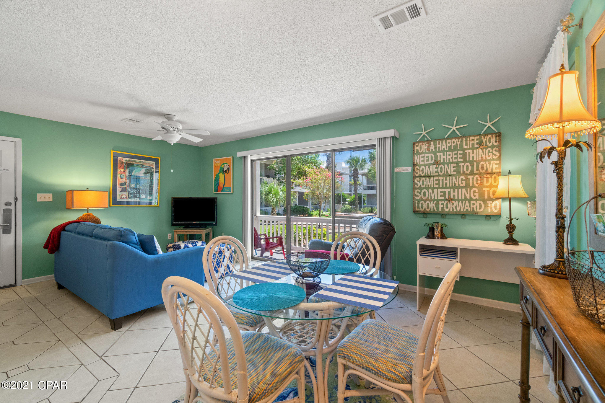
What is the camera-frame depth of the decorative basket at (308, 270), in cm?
152.5
